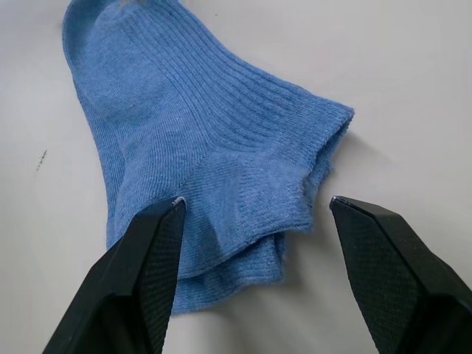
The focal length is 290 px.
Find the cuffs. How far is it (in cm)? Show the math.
Position in the image: (280, 169)
Opposite edges: (255, 155), (322, 180)
Size in pixels = √((322 − 255)² + (180 − 155)²) = 72 px
Real size ≈ 2.8 cm
Depth = focal length × real size ÷ size in pixels = 290 × 2.8 ÷ 72 = 11.3 cm
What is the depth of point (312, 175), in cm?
10.6
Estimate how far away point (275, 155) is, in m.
0.112
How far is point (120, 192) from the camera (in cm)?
12.8
